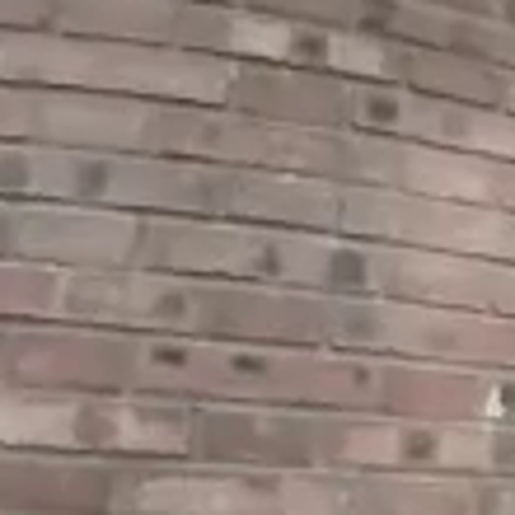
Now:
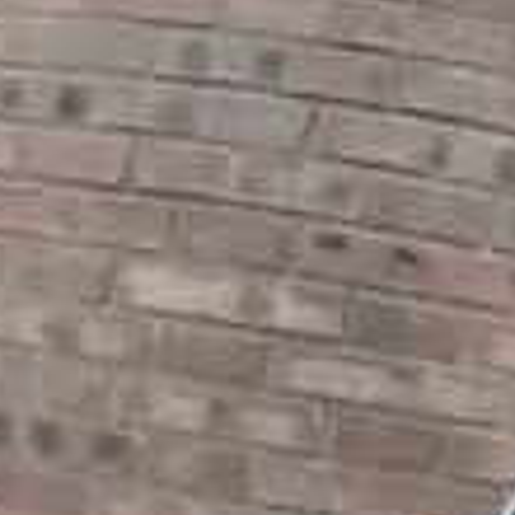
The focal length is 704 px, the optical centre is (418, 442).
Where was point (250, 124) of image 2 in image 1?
[75, 239]
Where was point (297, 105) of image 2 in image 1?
[123, 218]
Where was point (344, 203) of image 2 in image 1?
[179, 315]
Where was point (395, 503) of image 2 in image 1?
out of view
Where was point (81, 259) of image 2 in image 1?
out of view
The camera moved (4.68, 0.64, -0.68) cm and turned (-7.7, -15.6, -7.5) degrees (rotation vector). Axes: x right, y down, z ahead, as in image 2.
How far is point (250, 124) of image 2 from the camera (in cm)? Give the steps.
In image 1: (75, 239)
Lens distortion: too large to triangulate
Estimated depth ≈ 65.5 cm
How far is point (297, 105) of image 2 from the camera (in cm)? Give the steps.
In image 1: (123, 218)
Lens distortion: too large to triangulate
Estimated depth ≈ 65.4 cm
